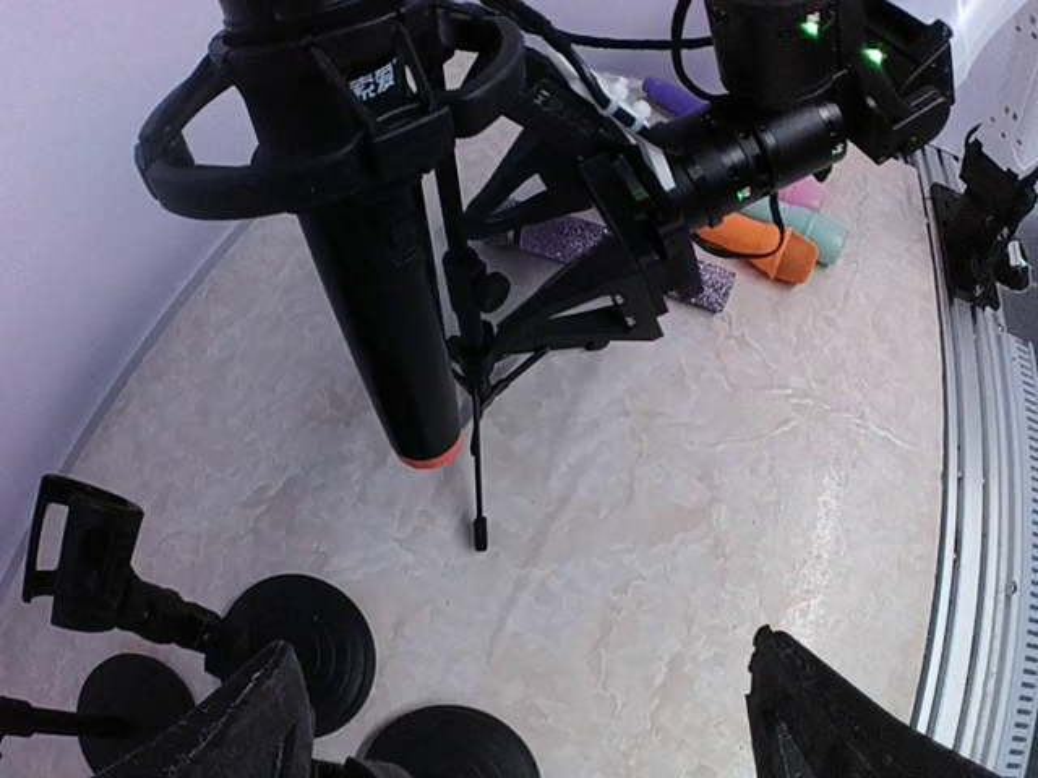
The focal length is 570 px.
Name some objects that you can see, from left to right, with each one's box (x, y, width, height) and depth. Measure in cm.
1. black round disc: [76, 653, 119, 120], 30.0 cm
2. black round disc: [225, 574, 151, 163], 32.4 cm
3. black round disc: [365, 705, 173, 73], 30.0 cm
4. purple glitter tube: [517, 216, 218, 97], 47.7 cm
5. purple marker: [642, 78, 67, 40], 61.4 cm
6. orange plastic cup: [699, 214, 120, 70], 45.6 cm
7. pink cup: [778, 177, 48, 35], 49.4 cm

